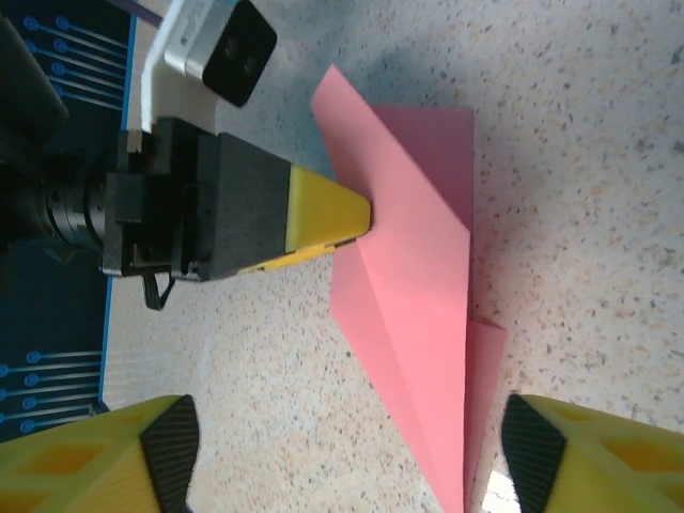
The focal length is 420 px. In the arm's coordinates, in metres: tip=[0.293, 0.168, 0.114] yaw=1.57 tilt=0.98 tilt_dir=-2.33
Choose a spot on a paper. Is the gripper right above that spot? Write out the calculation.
Paper: pixel (407, 243)
Where the gripper would land: (548, 373)
Gap right in the picture ≈ -0.039 m
Gap up in the picture ≈ 0.053 m
Picture right, in the arm's axes = (cos(yaw), sin(yaw)) = (cos(1.57), sin(1.57)) = (0.001, 1.000)
Picture up, in the arm's axes = (-sin(yaw), cos(yaw)) = (-1.000, 0.001)
Move = gap right × picture right + gap up × picture up = -0.039 × (0.001, 1.000) + 0.053 × (-1.000, 0.001) = (-0.053, -0.039) m
Goal = tip + move = (0.293, 0.168) + (-0.053, -0.039) = (0.240, 0.129) m
Distance to move = √((-0.053)² + (-0.039)²) = 0.066 m
Lined up (within 0.02 m)? 0.066 ≥ 0.02, so no
